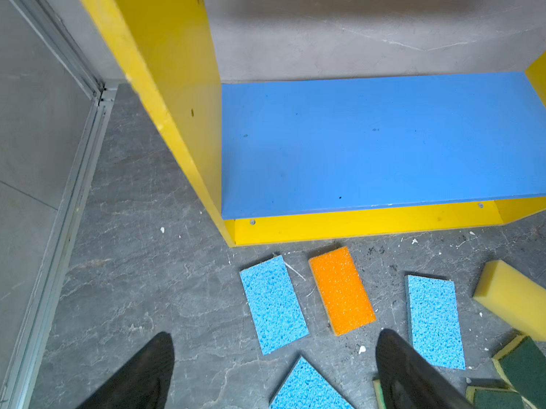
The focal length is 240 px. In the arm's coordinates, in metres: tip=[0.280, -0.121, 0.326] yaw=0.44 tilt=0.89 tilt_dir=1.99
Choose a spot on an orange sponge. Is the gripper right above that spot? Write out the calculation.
Orange sponge: at (343, 293)
Going straight down, the gripper lands at: (267, 331)
Offset right in the picture ≈ 0.119 m
Offset up in the picture ≈ 0.049 m
Picture right, in the arm's axes = (cos(yaw), sin(yaw)) = (cos(0.44), sin(0.44)) = (0.905, 0.426)
Picture up, in the arm's axes = (-sin(yaw), cos(yaw)) = (-0.426, 0.905)
Move = offset right × picture right + offset up × picture up = 0.119 × (0.905, 0.426) + 0.049 × (-0.426, 0.905) = (0.087, 0.095) m
New position = tip + move = (0.280, -0.121) + (0.087, 0.095) = (0.367, -0.026) m
Distance to move = √(0.087² + 0.095²) = 0.129 m
Lined up (within 0.02 m)? 0.129 ≥ 0.02, so no
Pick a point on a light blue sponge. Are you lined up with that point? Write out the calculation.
Light blue sponge: at (435, 331)
Going straight down, the gripper lands at: (267, 331)
Offset right in the picture ≈ 0.258 m
Offset up in the picture ≈ -0.004 m
Picture right, in the arm's axes = (cos(yaw), sin(yaw)) = (cos(0.44), sin(0.44)) = (0.905, 0.426)
Picture up, in the arm's axes = (-sin(yaw), cos(yaw)) = (-0.426, 0.905)
Move = offset right × picture right + offset up × picture up = 0.258 × (0.905, 0.426) + (-0.004) × (-0.426, 0.905) = (0.235, 0.106) m
New position = tip + move = (0.280, -0.121) + (0.235, 0.106) = (0.515, -0.015) m
Distance to move = √(0.235² + 0.106²) = 0.258 m
Lined up (within 0.02 m)? 0.258 ≥ 0.02, so no
